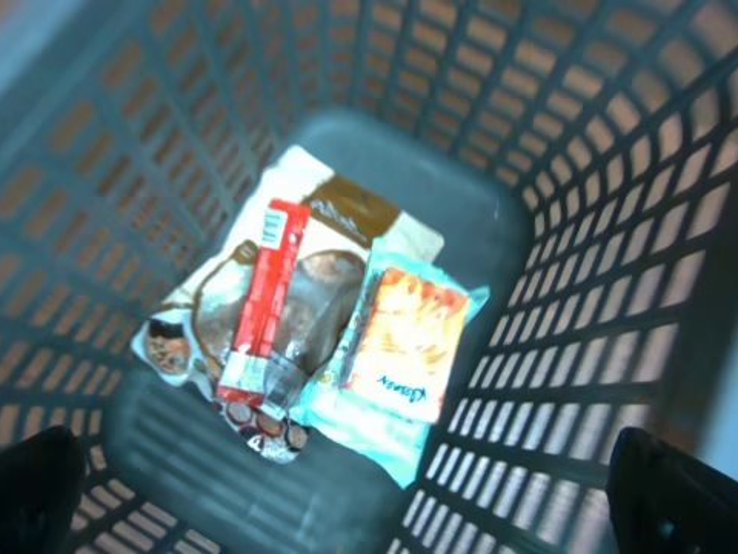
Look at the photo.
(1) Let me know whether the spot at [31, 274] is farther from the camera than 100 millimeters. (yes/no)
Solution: Yes
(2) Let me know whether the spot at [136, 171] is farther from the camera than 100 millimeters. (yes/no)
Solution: Yes
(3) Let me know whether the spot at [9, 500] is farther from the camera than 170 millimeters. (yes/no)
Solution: No
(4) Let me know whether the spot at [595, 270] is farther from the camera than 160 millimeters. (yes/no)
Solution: Yes
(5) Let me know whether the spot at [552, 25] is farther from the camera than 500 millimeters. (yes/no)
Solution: No
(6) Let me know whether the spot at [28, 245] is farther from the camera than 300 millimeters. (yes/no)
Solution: No
